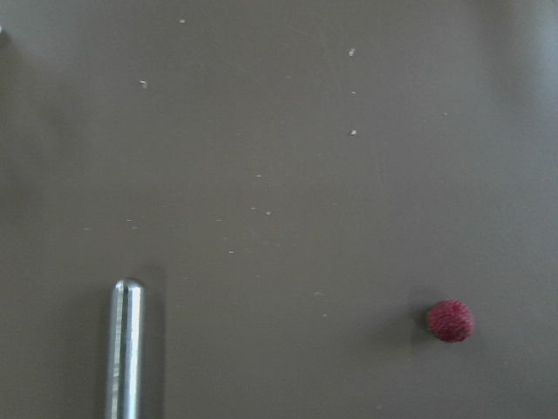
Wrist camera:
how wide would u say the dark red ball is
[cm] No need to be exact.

3

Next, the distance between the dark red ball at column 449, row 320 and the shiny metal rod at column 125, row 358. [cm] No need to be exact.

23

